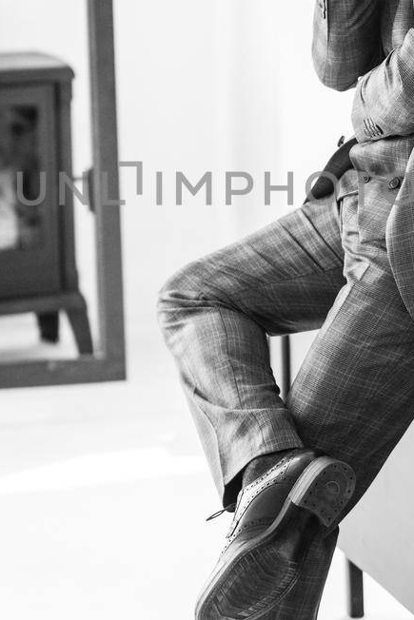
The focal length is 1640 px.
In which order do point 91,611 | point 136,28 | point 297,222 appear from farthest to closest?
1. point 136,28
2. point 91,611
3. point 297,222

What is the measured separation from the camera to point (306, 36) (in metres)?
3.88

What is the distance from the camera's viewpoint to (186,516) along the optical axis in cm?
314

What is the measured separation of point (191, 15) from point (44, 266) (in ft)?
3.02

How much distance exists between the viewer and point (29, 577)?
2.86 metres

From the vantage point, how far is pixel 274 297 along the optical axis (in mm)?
2250

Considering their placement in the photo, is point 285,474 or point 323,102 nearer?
point 285,474

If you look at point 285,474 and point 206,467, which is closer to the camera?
point 285,474

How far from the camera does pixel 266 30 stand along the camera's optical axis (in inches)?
158

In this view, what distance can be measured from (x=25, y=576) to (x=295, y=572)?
1042mm

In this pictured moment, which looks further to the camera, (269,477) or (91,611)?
(91,611)

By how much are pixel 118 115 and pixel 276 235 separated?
208 cm

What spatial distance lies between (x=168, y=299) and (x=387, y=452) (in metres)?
0.40

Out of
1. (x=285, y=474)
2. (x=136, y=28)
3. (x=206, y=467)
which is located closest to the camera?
(x=285, y=474)

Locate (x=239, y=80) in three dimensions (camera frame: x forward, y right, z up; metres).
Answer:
(4.34, 0.09, 0.61)

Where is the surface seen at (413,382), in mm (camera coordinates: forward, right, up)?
(2013, 252, -88)

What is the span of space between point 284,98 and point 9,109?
65 cm

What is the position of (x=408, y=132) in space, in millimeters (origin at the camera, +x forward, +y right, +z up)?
(2007, 248, 218)

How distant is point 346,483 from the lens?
6.25 feet

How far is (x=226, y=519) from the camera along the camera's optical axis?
3117mm

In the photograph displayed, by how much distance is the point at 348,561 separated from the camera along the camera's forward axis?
2.64 metres

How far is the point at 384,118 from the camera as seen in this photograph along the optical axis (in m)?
2.00

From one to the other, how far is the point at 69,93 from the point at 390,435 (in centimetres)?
201
